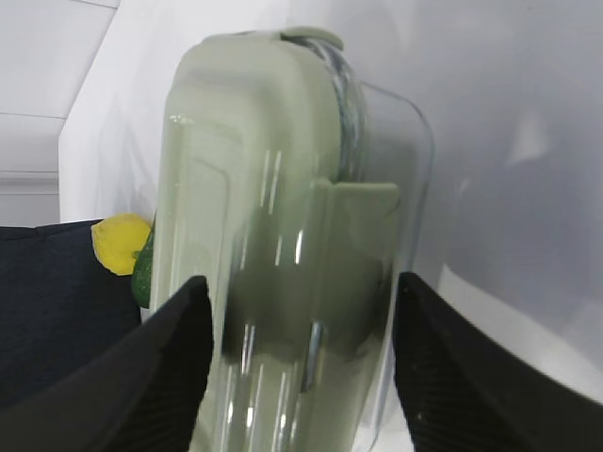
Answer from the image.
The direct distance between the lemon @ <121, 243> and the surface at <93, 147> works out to 30.8 cm.
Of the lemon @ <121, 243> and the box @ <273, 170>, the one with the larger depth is the lemon.
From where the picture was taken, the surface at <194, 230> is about 14.5 cm away.
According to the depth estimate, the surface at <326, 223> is 9.9 cm from the camera.
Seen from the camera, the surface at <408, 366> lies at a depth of 10.3 cm.
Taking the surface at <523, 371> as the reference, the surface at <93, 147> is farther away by 55.1 cm.
